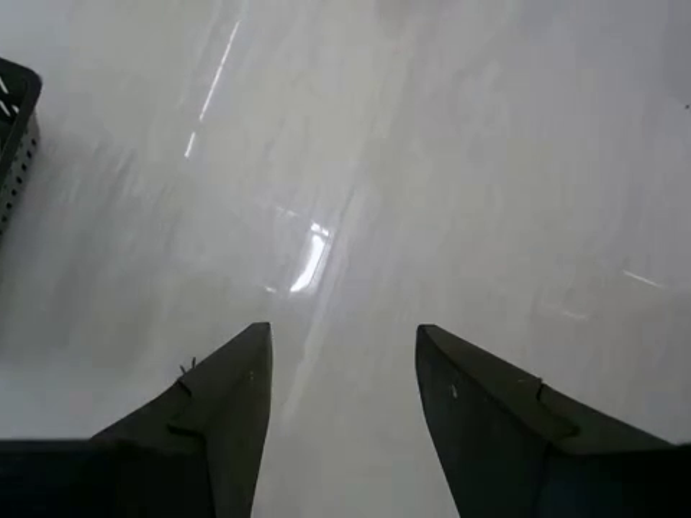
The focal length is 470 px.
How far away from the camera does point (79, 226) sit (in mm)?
238

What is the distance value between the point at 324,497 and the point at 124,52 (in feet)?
0.913

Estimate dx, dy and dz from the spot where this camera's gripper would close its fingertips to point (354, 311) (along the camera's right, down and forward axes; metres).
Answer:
(0.005, 0.011, 0.171)

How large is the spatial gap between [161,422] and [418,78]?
0.944ft

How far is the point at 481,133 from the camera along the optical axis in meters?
0.314

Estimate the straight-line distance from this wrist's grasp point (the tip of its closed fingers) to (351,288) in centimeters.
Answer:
17.1

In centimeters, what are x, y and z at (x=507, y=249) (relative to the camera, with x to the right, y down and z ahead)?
(10.4, -0.6, 31.4)

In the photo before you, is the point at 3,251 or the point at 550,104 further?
the point at 550,104

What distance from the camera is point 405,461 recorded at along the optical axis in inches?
11.16

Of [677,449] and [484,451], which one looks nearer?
[677,449]

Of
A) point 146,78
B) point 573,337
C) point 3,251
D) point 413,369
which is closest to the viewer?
point 3,251

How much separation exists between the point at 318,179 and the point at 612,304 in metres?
0.221

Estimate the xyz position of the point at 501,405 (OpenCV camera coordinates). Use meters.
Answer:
(0.023, 0.022, 0.071)

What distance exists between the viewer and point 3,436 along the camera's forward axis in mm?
221

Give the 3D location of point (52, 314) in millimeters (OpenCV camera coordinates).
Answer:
(-155, 29, 232)

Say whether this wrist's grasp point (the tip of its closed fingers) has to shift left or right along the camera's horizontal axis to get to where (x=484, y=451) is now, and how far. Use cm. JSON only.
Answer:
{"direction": "right", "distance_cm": 2.2}

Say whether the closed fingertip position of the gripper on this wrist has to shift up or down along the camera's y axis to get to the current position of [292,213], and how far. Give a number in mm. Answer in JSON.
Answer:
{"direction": "up", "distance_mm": 47}

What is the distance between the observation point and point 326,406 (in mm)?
271

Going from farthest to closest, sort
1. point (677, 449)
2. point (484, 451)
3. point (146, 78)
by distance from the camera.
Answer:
point (146, 78)
point (484, 451)
point (677, 449)

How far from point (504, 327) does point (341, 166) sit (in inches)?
5.78

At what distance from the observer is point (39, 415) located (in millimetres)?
226

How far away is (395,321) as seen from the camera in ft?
0.943

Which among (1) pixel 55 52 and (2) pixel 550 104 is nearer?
(1) pixel 55 52

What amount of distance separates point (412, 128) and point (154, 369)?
0.211m

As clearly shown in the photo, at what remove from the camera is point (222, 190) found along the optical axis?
0.860 ft

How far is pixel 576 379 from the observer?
32.3 cm

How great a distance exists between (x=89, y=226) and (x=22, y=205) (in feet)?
0.117
